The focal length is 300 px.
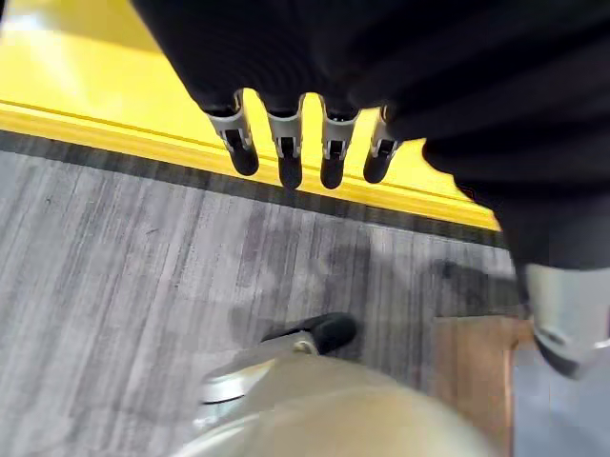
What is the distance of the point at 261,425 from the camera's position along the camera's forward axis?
15.2 centimetres

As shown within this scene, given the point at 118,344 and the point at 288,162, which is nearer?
the point at 288,162

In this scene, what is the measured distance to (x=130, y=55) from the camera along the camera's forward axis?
443 millimetres

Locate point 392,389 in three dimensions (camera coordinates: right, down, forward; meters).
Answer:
(0.041, 0.074, 0.153)

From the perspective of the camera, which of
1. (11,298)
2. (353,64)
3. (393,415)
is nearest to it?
(353,64)

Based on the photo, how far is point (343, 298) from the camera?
2.216ft

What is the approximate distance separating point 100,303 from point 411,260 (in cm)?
69.1

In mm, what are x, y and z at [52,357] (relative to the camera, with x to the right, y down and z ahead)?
(-523, 228, 604)

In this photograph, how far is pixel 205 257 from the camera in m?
0.667

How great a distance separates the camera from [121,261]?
650 millimetres

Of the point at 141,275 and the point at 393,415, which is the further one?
the point at 141,275

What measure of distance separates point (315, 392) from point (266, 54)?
6.42 inches

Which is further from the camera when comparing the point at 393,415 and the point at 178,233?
the point at 178,233

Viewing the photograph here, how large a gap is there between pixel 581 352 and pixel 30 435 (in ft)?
2.854

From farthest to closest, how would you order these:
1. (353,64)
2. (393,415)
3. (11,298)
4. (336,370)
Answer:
(11,298)
(336,370)
(393,415)
(353,64)

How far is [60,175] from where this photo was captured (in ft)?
2.209

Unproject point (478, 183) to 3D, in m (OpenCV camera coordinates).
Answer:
(0.041, -0.015, 0.073)

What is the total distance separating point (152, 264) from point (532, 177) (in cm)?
71.5

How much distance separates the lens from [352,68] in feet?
0.210

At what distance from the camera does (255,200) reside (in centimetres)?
70.2

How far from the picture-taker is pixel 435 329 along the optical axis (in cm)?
65.7

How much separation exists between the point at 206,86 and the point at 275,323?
2.002 feet

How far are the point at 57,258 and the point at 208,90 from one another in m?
0.757
